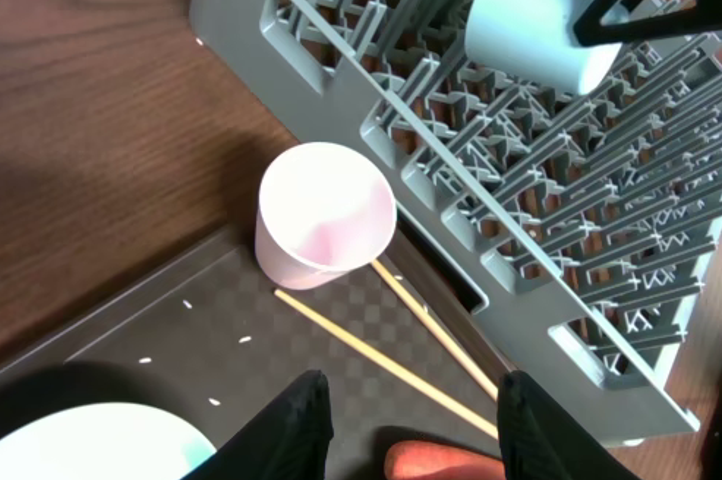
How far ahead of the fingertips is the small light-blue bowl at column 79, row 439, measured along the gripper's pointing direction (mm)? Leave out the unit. 81
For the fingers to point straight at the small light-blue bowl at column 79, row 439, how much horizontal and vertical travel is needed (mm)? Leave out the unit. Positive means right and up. -156, -112
